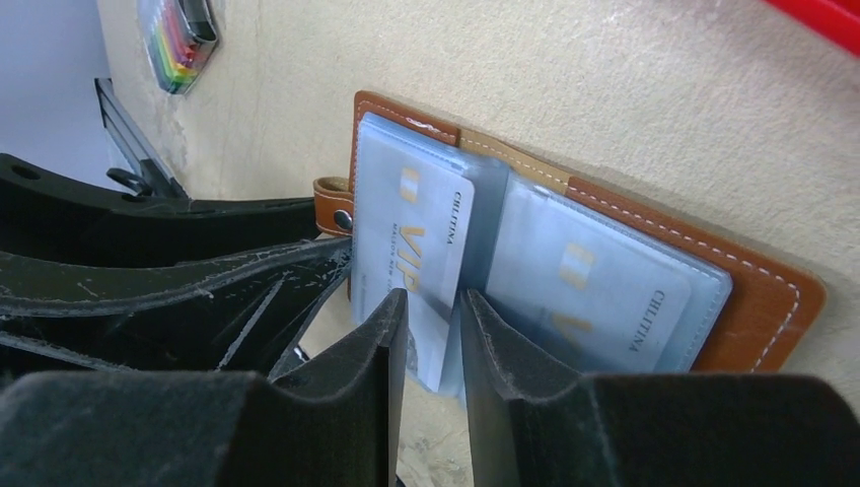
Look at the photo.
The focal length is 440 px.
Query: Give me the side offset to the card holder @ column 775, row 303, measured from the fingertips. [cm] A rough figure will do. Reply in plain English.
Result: To line the gripper up with the card holder @ column 775, row 303, it needs to move 7 centimetres right.
